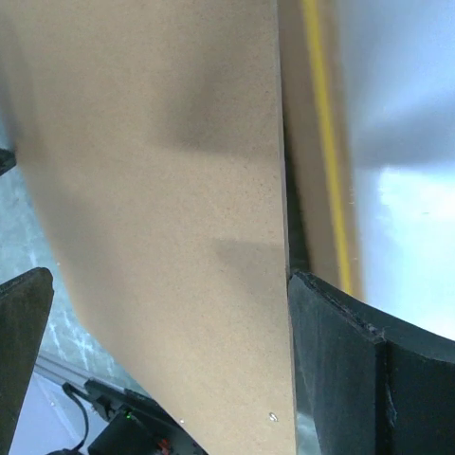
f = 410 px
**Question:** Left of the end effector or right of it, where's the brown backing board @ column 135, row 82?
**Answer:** left

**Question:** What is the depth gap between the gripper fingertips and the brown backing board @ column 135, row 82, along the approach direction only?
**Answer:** 10.1 cm

